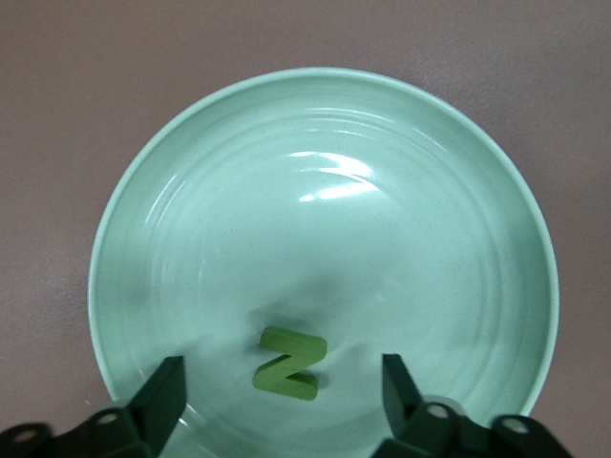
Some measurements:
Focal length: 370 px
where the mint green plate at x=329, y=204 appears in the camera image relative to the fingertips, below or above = above
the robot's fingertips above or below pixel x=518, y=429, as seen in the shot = above
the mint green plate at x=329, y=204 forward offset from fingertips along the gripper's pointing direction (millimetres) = 17
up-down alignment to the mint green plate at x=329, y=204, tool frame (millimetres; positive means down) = -70
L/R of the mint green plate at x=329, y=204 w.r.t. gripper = right
